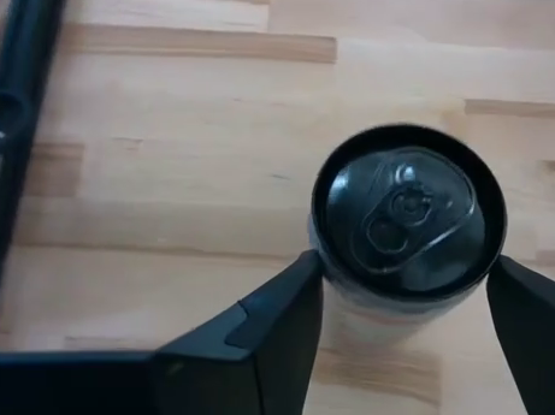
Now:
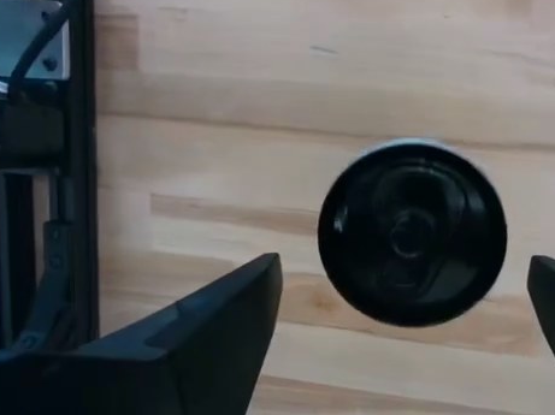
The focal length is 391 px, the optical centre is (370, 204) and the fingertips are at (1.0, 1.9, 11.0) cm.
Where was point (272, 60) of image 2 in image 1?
[226, 187]
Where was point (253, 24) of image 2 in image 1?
[209, 154]
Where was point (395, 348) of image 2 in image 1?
out of view
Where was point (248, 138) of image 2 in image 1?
[193, 267]
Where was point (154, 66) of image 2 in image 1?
[95, 194]
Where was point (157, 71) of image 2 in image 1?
[97, 199]
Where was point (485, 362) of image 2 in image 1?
out of view
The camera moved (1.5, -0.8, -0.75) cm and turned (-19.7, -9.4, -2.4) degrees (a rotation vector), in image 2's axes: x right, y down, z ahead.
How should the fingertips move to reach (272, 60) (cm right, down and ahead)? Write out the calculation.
Same point in image 1: (226, 187)
Lens distortion: small
Without the rotation = (226, 187) rotated by (19.7, 9.4, 2.4) degrees = (291, 43)
Shift in x = 291 − 272 = 19 px
Pixels from centre = 291 − 370 = -79 px
Depth = (focal length × move right − pixels from centre × move ahead) / shift = (391 × 1.5 − (-79) × (-0.75)) / 19 = (586.5 − 59.25) / 19 = 527.25 / 19 = 27.8 cm
Right of the camera = (x − centre x) × depth / focal length = (272 − 370) × 27.8 / 391 = -7.0 cm
Down from the camera = (y − centre y) × depth / focal length = (60 − 204) × 27.8 / 391 = -10.2 cm
From the fingertips = (right, down, depth) − fingertips = (-7.0, -10.2, 27.8) − (1.0, 1.9, 11.0) = (-8.0, -12.1, 16.8) cm
Is that point where the fingertips would close? no
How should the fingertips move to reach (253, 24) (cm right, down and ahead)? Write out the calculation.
Same point in image 1: (209, 154)
Lens distortion: small
Without the rotation = (209, 154) rotated by (19.7, 9.4, 2.4) degrees = (272, 6)
Shift in x = 272 − 253 = 19 px
Pixels from centre = 272 − 370 = -98 px
Depth = (focal length × move right − pixels from centre × move ahead) / shift = (391 × 1.5 − (-98) × (-0.75)) / 19 = (586.5 − 73.5) / 19 = 513 / 19 = 27.0 cm
Right of the camera ≈ -8.2 cm
Down from the camera ≈ -12.5 cm
From the fingertips = (right, down, depth) − fingertips = (-8.2, -12.5, 27.0) − (1.0, 1.9, 11.0) = (-9.2, -14.4, 16.0) cm
Is that point where the fingertips would close? no
